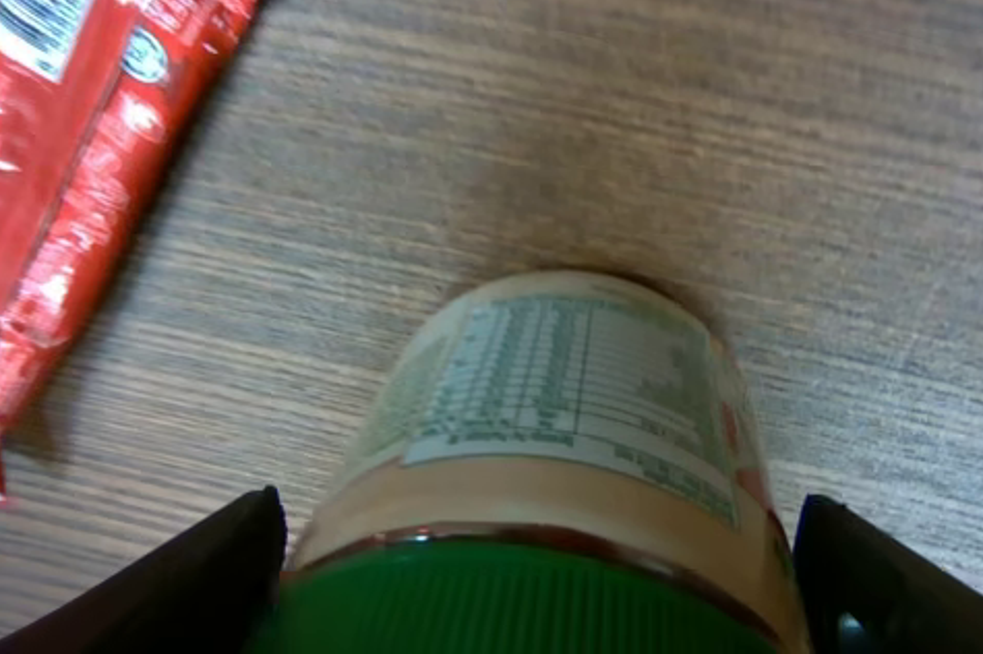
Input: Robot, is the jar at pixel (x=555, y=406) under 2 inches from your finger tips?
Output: yes
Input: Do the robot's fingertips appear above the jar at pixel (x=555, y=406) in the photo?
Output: no
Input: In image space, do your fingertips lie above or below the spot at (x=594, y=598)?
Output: above
